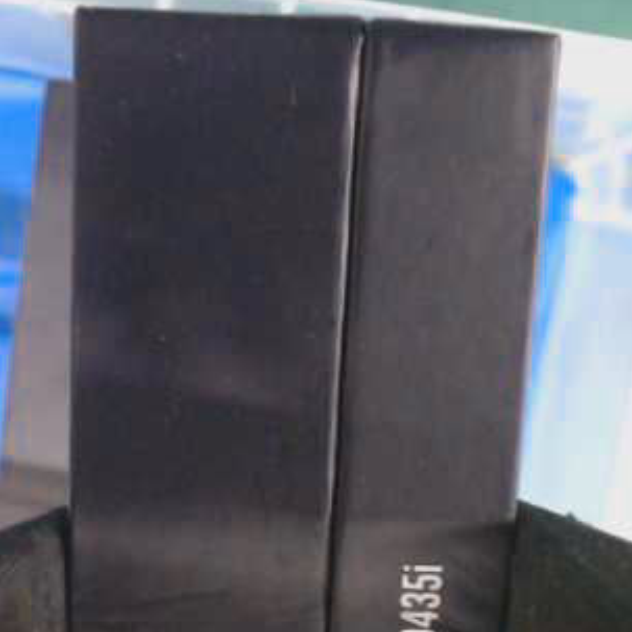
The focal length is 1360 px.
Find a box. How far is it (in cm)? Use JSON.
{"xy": [457, 99], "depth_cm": 13.0}
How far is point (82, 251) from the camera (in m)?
0.13
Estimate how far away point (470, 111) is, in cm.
13.1
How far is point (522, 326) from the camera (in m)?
0.14
